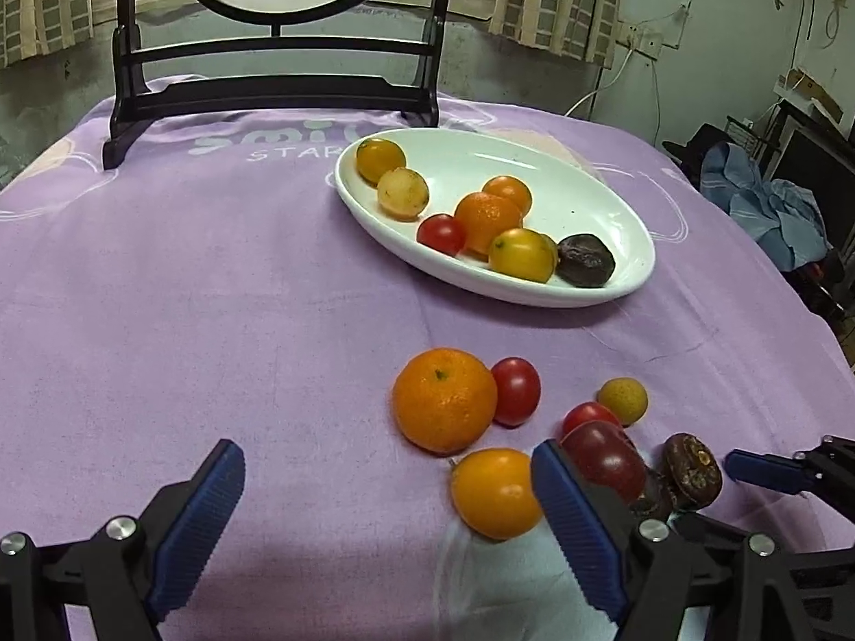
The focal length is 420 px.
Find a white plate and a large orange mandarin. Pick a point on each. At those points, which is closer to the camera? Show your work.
White plate: at (456, 162), depth ~ 37.0 cm
Large orange mandarin: at (445, 393), depth ~ 16.0 cm
Comparison: 16.0 < 37.0
Closer to the camera: large orange mandarin
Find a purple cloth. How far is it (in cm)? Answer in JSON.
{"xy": [166, 304], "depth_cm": 21.4}
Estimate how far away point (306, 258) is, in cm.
25.6
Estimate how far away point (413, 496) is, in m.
0.16
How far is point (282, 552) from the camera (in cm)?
13.7
